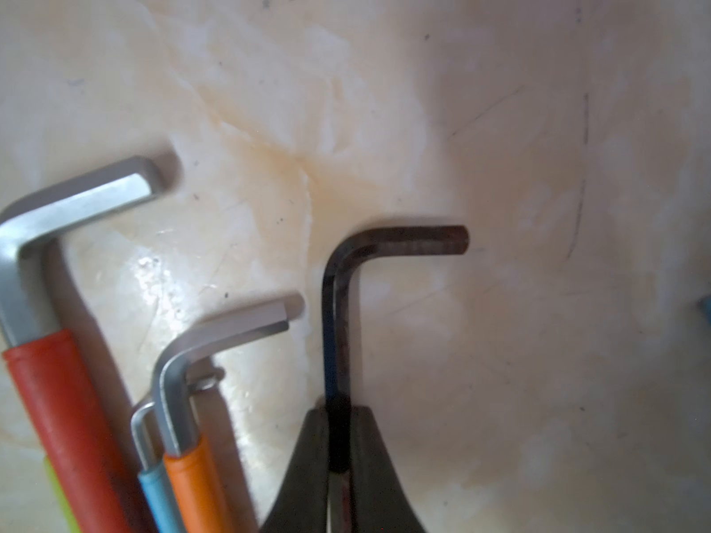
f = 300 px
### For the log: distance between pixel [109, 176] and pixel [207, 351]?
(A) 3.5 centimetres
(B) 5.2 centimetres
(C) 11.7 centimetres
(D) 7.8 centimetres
B

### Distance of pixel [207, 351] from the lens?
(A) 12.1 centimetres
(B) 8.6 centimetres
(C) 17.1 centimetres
B

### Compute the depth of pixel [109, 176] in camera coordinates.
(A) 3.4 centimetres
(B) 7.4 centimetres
B

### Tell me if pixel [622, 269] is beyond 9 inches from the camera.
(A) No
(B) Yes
A

